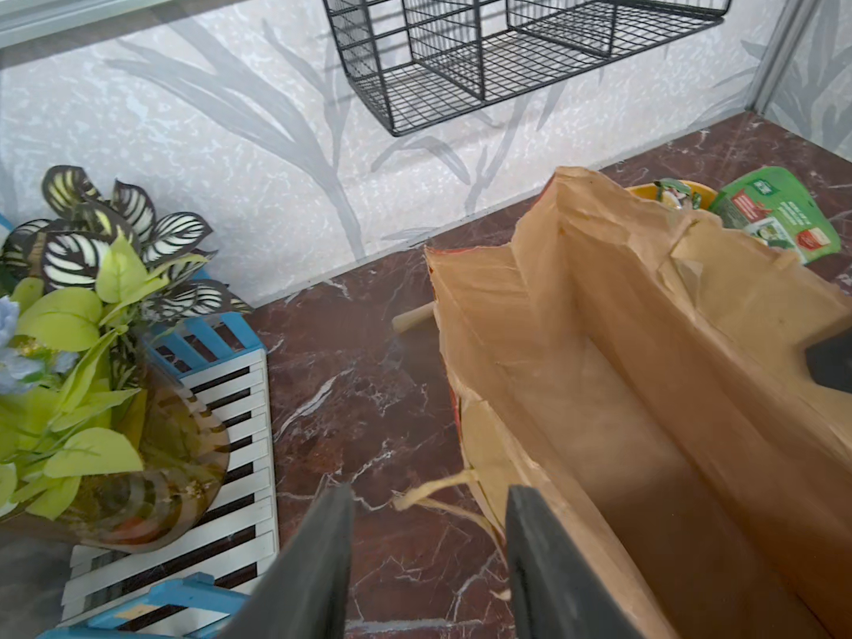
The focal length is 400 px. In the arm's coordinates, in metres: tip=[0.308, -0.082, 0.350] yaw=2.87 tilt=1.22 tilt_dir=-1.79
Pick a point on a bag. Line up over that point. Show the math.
Bag: pixel (761, 504)
Spot straight below the gripper: (477, 627)
Error right in the picture ≈ 0.179 m
Error up in the picture ≈ 0.042 m
Picture right, in the arm's axes = (cos(yaw), sin(yaw)) = (cos(2.87), sin(2.87)) = (-0.963, 0.268)
Picture up, in the arm's axes = (-sin(yaw), cos(yaw)) = (-0.268, -0.963)
Move = error right × picture right + error up × picture up = 0.179 × (-0.963, 0.268) + 0.042 × (-0.268, -0.963) = (-0.184, 0.008) m
Goal = tip + move = (0.308, -0.082) + (-0.184, 0.008) = (0.124, -0.074) m
Length of the move = √((-0.184)² + 0.008²) = 0.184 m
Lined up before moving (within 0.02 m)? 0.184 ≥ 0.02, so no
